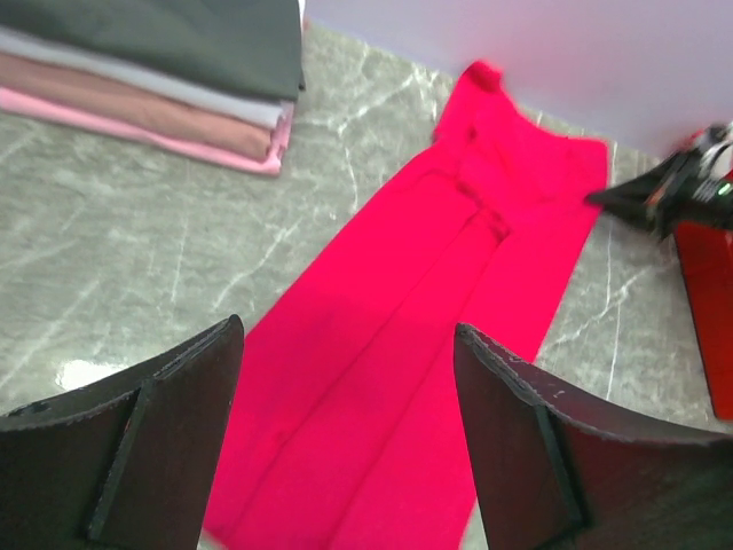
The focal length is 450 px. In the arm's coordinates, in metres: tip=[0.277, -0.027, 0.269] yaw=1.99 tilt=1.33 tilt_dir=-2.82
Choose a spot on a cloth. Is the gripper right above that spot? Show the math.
Cloth: at (345, 455)
Going straight down, the gripper lands at: (243, 417)
Gap right in the picture ≈ 0.090 m
Gap up in the picture ≈ -0.026 m
Picture right, in the arm's axes = (cos(yaw), sin(yaw)) = (cos(1.99), sin(1.99)) = (-0.407, 0.913)
Picture up, in the arm's axes = (-sin(yaw), cos(yaw)) = (-0.913, -0.407)
Move = gap right * picture right + gap up * picture up = 0.090 * (-0.407, 0.913) + (-0.026) * (-0.913, -0.407) = (-0.013, 0.093) m
Goal = tip + move = (0.277, -0.027) + (-0.013, 0.093) = (0.264, 0.066) m
Length of the move = sqrt((-0.013)^2 + 0.093^2) = 0.094 m
Lined up (within 0.02 m)? 0.094 >= 0.02, so no
